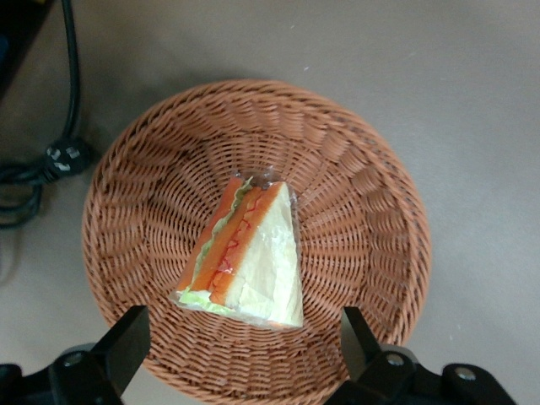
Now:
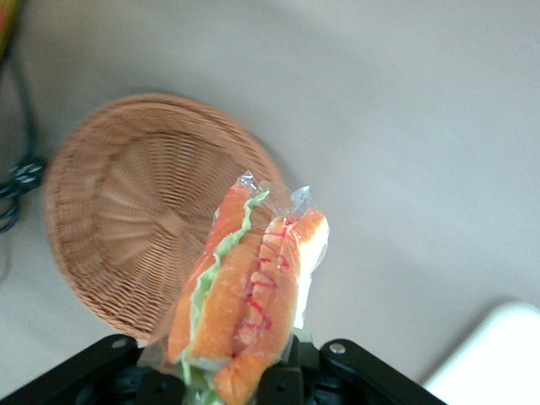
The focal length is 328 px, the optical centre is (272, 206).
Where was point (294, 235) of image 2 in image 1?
moved
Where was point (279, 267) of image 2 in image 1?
moved
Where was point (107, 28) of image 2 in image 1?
out of view
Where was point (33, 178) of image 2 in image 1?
[68, 167]
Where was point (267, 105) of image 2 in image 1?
[402, 117]
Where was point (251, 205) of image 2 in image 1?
moved
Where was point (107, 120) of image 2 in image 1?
[195, 106]
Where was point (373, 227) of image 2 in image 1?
[504, 287]
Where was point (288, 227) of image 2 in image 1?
moved
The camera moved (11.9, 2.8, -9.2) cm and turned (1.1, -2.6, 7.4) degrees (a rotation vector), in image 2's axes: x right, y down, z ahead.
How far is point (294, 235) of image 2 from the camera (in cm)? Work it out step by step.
Same point in image 1: it moved, so can't triangulate
Estimated depth ≈ 14.1 cm
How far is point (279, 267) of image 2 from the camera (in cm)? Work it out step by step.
Same point in image 1: it moved, so can't triangulate
Estimated depth ≈ 12.3 cm
